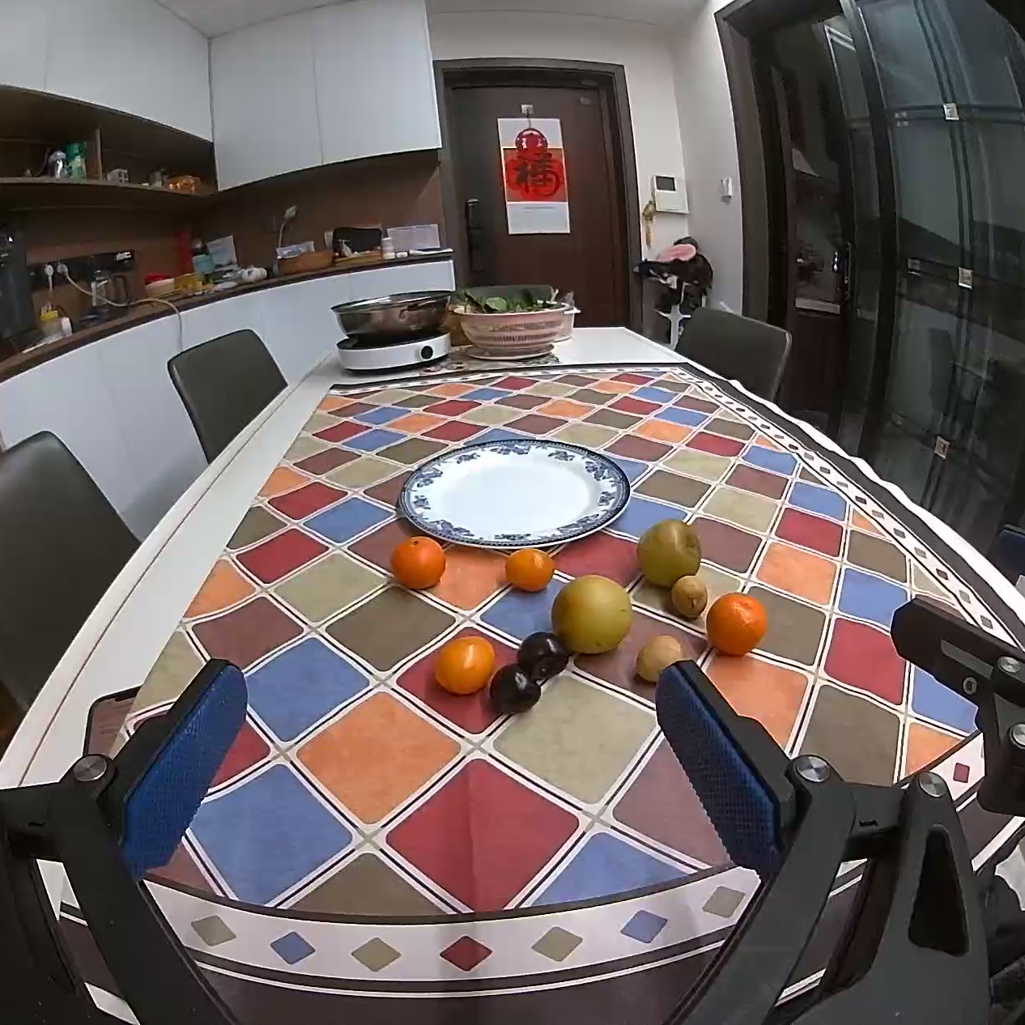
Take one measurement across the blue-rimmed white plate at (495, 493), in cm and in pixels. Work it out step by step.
Physical span ≈ 21.7 cm
Edge pixels: (399, 503), (629, 484)
Apparent span = √((629 - 399)² + (503 - 484)²) = 231 px
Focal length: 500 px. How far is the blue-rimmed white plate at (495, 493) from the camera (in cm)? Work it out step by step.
Distance = focal length × physical span / apparent span = 500 × 21.7 / 231 = 47.0 cm
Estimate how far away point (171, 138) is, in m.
1.30
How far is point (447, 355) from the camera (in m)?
1.10
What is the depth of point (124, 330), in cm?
103.3
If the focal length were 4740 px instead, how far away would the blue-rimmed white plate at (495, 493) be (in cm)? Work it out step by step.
Distance = focal length × physical span / apparent span = 4740 × 21.7 / 231 = 445.3 cm
